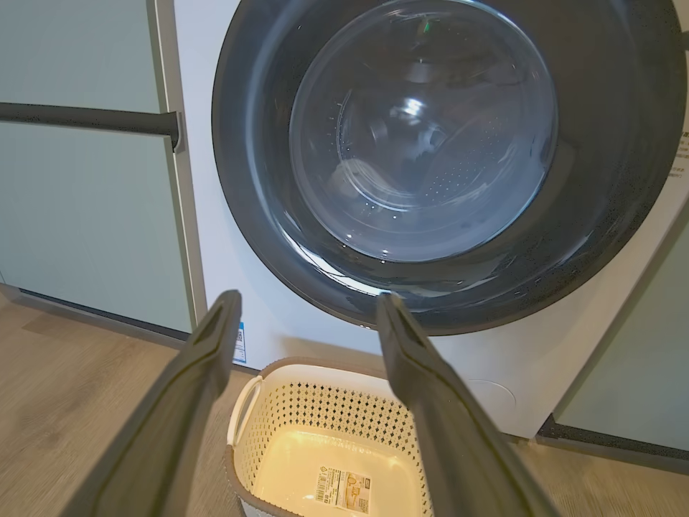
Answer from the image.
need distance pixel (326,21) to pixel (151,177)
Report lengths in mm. 337
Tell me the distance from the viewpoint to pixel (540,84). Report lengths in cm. 35.2
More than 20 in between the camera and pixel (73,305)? yes
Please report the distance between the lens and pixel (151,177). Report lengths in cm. 50.7
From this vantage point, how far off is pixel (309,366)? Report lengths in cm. 56.2
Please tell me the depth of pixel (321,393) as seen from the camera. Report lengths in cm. 58.5
